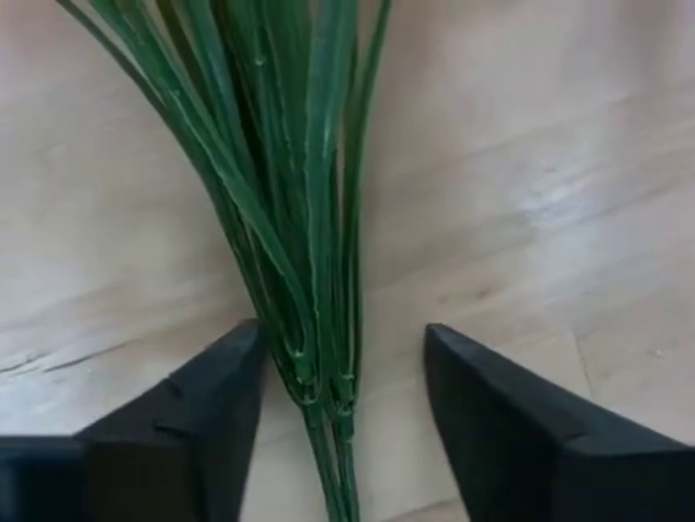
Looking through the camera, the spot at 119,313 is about 10 cm away.
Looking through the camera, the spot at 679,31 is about 10 cm away.
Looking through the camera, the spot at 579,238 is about 10 cm away.
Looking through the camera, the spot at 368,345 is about 10 cm away.
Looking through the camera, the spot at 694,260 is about 10 cm away.
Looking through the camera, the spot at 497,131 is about 10 cm away.
